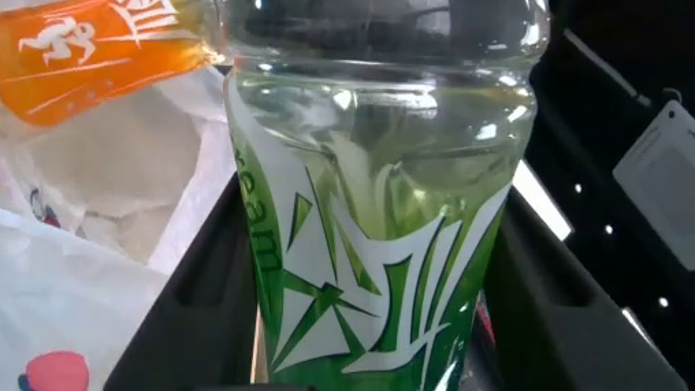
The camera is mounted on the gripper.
- Please tell me the depth of point [115, 34] as seen from the camera.
- roughly 10.0 inches
- Tell me the distance between the camera and point [287, 18].
- roughly 3.0 inches
- If you stretched a string from point [287, 18] straight to point [500, 41], how long would it be?
- roughly 1.4 inches
